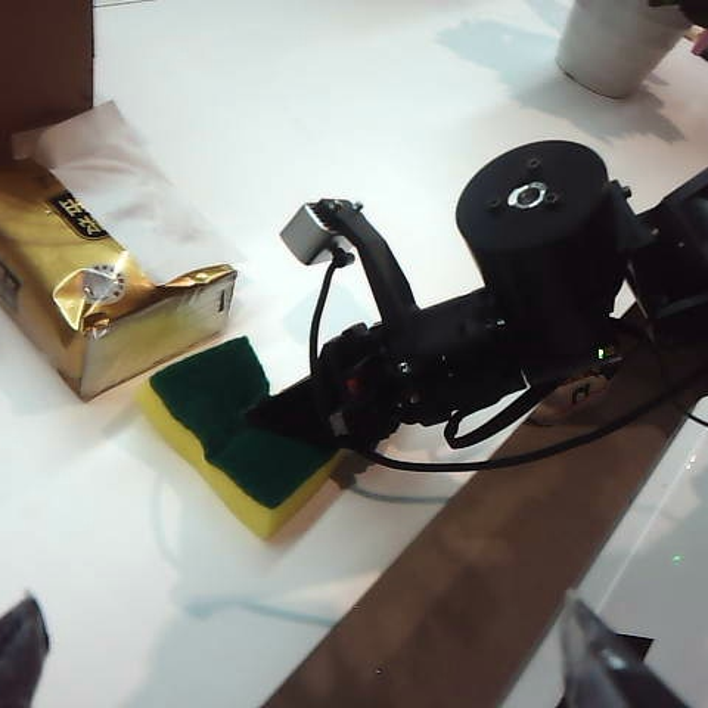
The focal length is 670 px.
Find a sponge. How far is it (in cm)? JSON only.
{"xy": [263, 472], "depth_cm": 34.7}
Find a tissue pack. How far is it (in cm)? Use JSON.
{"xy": [80, 295], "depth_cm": 34.3}
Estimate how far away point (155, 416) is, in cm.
36.3
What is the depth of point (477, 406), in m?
0.33
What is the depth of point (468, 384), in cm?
32.7
